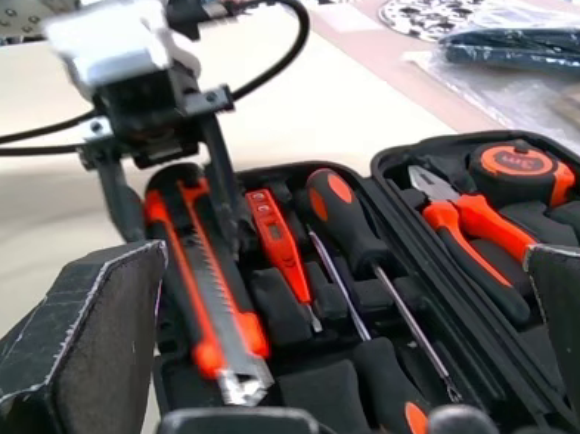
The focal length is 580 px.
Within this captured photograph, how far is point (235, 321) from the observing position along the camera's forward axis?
9.88 inches

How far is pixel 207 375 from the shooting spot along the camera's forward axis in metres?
0.235

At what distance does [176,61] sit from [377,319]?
153 mm

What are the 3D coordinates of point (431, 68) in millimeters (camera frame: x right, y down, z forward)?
(139, -145, 572)

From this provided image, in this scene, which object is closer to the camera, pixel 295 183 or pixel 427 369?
pixel 427 369

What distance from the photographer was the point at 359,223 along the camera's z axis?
1.078 ft

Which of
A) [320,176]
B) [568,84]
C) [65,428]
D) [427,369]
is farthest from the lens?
[568,84]

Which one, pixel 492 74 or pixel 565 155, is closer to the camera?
pixel 565 155

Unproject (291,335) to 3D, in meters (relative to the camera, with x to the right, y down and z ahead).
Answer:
(0.001, 0.055, 0.268)

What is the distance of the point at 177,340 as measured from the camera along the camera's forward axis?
0.827 ft

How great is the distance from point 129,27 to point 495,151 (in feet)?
0.802

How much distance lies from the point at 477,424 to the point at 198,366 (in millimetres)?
199

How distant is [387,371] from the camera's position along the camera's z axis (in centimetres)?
24.6

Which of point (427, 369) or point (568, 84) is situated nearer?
point (427, 369)

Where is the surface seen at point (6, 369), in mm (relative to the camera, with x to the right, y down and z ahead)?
(-30, 16, 61)

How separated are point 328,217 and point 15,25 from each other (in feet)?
0.679

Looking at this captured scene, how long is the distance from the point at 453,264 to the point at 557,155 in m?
0.146

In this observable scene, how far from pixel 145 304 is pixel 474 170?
0.313 m

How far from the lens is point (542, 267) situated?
0.312 feet

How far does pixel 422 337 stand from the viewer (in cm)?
26.7

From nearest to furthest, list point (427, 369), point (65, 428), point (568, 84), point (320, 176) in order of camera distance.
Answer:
point (65, 428) → point (427, 369) → point (320, 176) → point (568, 84)

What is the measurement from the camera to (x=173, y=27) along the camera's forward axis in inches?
12.52

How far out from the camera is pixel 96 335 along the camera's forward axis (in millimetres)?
70
